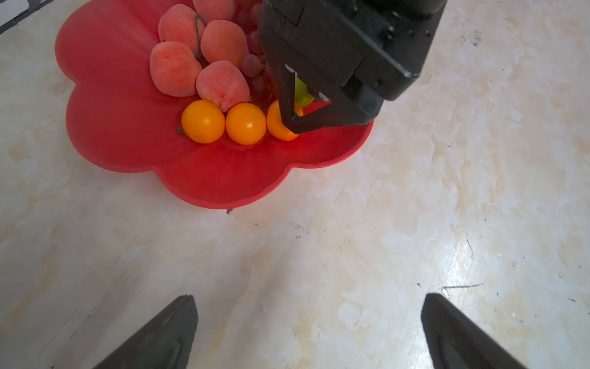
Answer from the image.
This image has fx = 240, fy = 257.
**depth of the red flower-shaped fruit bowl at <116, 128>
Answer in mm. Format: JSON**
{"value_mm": 178}

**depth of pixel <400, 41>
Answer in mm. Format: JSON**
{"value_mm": 83}

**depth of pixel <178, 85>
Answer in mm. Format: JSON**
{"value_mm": 201}

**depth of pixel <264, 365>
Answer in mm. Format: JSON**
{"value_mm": 169}

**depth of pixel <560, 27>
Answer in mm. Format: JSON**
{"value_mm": 276}

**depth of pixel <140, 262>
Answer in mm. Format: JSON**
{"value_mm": 186}

